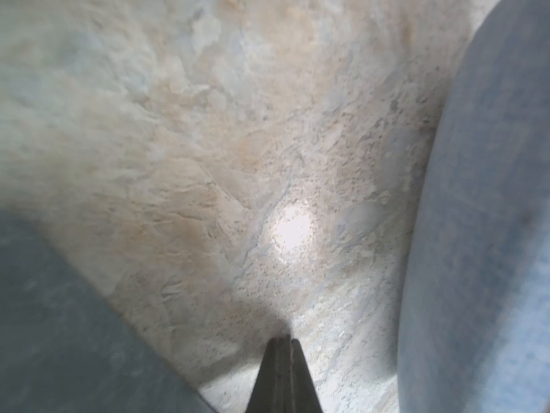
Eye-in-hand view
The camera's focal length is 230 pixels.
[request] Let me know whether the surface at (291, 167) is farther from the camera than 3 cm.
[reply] Yes
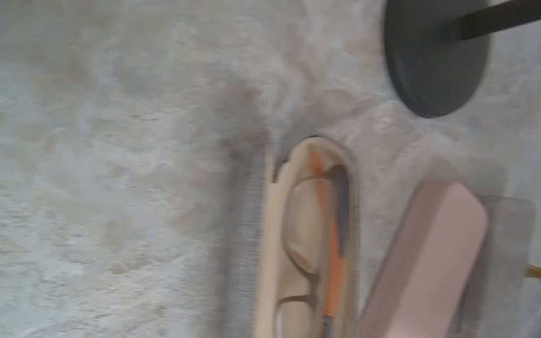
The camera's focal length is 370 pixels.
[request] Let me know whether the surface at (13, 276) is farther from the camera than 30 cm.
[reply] No
